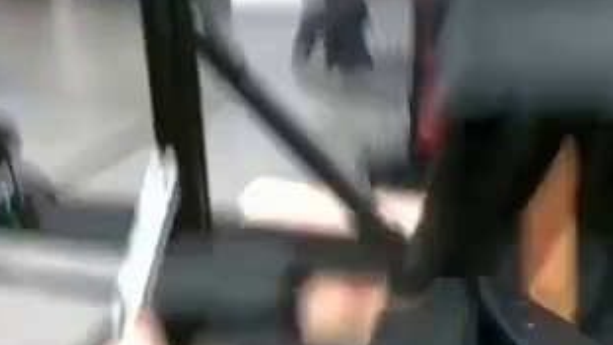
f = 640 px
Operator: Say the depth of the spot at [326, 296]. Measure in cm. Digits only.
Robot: 58
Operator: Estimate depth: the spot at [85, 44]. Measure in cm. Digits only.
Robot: 537
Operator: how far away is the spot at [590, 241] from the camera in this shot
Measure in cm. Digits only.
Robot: 14
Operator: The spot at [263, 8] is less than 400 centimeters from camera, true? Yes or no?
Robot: No
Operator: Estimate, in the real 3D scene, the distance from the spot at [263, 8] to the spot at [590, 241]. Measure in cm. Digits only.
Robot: 514
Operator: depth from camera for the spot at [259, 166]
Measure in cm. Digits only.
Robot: 289
